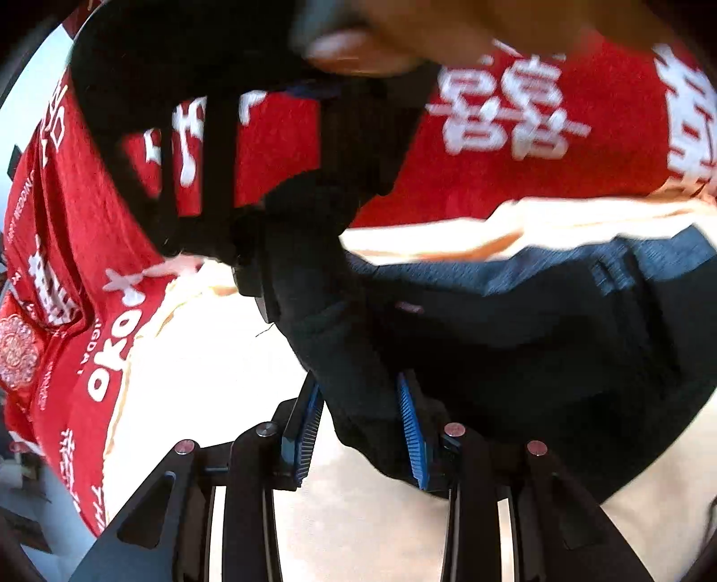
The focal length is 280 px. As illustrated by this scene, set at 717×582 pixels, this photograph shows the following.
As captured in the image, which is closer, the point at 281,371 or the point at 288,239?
the point at 288,239

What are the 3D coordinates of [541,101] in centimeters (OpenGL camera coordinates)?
(16.1, 18.1, -15.9)

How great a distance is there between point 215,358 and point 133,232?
212 millimetres

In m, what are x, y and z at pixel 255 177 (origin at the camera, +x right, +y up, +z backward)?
(-0.102, 0.120, -0.233)

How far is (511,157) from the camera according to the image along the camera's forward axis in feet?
0.68

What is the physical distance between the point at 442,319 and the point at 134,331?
386mm

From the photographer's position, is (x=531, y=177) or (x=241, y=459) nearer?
(x=241, y=459)

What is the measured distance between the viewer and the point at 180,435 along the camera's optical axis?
7.61 inches

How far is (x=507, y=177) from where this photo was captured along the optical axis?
0.22 m

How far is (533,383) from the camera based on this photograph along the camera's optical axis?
0.14 m

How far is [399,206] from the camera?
0.847 feet

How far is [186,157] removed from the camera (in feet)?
0.69

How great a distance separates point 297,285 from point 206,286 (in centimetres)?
25.4

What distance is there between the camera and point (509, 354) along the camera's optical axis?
6.12 inches

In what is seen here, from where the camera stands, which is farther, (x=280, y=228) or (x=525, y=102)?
(x=525, y=102)

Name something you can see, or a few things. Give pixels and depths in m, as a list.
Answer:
- cream sheet (215,372): 0.229 m
- dark pants (516,340): 0.158 m

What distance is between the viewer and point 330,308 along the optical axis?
88 mm

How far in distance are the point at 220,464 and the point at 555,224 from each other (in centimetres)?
31.9
